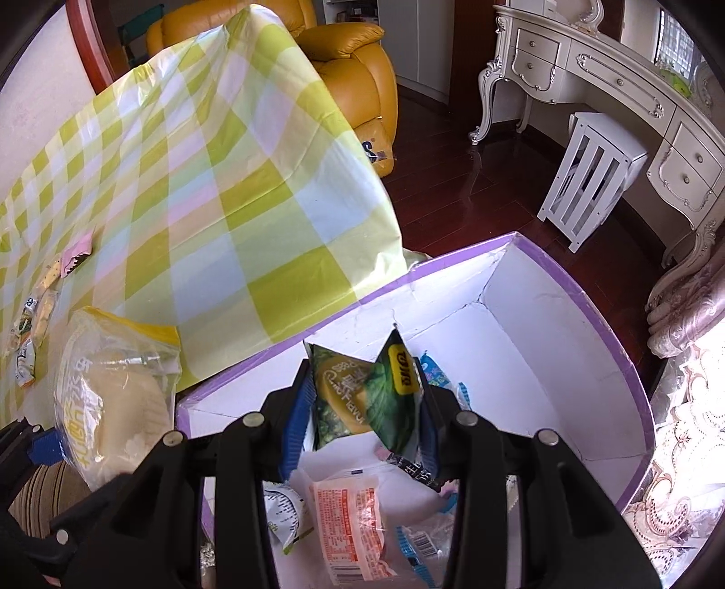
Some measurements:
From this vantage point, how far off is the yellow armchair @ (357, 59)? 0.709 meters.
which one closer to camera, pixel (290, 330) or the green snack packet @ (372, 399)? The green snack packet @ (372, 399).
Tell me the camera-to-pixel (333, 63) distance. 0.725 meters.
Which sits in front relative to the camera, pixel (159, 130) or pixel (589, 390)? Pixel (589, 390).
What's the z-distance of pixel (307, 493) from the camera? 0.195 meters.
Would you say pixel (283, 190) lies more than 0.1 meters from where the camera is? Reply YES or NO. YES.
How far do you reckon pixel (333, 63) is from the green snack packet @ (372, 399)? 1.078 meters.
